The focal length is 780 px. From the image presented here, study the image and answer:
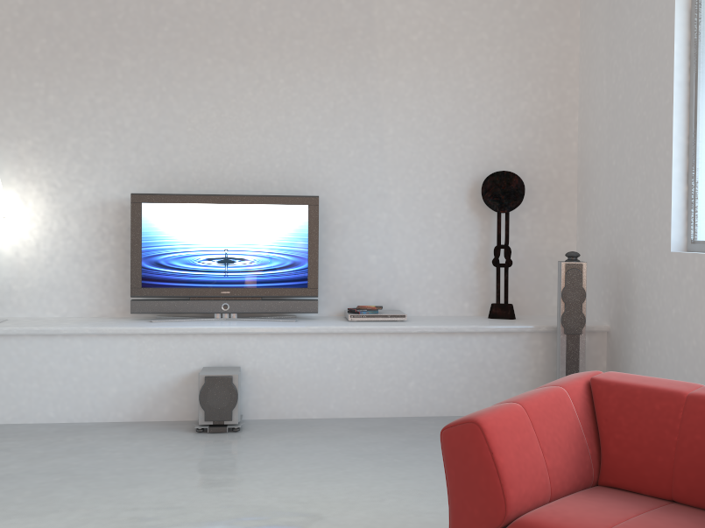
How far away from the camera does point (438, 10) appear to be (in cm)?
601

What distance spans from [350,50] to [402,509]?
362 cm

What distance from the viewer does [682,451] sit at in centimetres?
274

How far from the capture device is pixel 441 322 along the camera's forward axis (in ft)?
18.5

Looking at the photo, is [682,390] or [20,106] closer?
[682,390]

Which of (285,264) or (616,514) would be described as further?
(285,264)

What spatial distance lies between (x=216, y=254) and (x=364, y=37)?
6.63 feet

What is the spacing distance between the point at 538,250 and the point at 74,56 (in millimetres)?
3846

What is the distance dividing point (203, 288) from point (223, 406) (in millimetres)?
1015

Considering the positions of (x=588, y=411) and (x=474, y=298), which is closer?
(x=588, y=411)

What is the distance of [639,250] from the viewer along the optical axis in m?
5.11

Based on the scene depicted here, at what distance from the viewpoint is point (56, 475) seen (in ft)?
13.7

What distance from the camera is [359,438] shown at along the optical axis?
493 cm

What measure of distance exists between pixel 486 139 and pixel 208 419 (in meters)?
3.00

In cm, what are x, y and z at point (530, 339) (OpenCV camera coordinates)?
(128, 54, 557)

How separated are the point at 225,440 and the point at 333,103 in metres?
2.66

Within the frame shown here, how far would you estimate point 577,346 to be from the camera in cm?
525

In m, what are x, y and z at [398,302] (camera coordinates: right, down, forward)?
(0.36, 0.30, 6.08)

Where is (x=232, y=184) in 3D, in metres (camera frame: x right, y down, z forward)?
(-0.91, -0.61, 5.91)

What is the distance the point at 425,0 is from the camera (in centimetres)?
600

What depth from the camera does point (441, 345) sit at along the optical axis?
5.51m

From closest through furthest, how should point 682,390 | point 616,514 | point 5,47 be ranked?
point 616,514 < point 682,390 < point 5,47

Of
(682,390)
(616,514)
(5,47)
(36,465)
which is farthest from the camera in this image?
(5,47)
